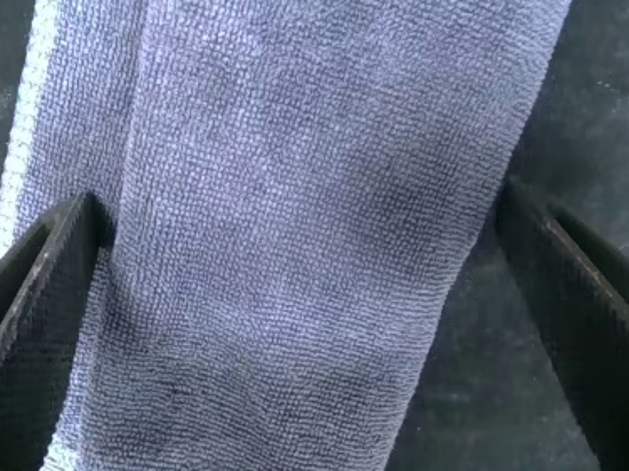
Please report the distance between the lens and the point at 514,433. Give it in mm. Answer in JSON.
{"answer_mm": 156}

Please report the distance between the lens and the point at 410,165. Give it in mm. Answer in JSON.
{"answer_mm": 110}

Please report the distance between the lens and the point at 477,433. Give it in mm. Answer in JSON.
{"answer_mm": 154}

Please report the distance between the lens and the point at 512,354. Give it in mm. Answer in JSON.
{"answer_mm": 149}

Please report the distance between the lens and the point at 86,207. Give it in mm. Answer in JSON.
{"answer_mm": 109}

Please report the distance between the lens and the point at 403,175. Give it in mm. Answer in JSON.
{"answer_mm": 111}

